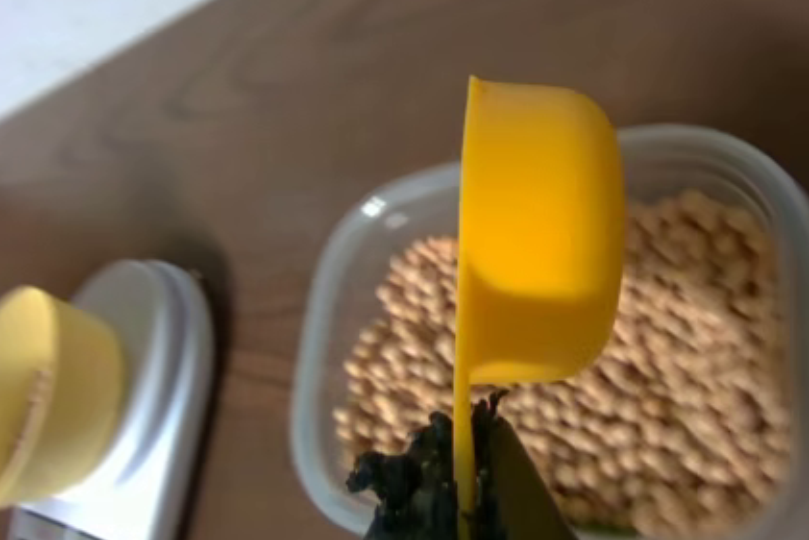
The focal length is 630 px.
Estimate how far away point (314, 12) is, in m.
0.434
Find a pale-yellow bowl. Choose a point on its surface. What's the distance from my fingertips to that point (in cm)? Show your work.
Where the fingertips would meet: at (444, 481), depth ≈ 9.5 cm
Pale-yellow bowl: at (31, 444), depth ≈ 29.2 cm
Forward = object depth - fingertip depth = 29.2 - 9.5 = 19.7 cm
Right of the fingertips ≈ -19.5 cm
Down from the fingertips ≈ 5.6 cm
Straight-line distance = sqrt(forward^2 + right^2 + down^2) = sqrt(19.7^2 + (-19.5)^2 + 5.6^2) = 28.3 cm
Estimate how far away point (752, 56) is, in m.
0.240
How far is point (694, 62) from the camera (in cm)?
25.4
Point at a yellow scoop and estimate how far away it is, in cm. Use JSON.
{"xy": [539, 275], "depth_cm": 9.9}
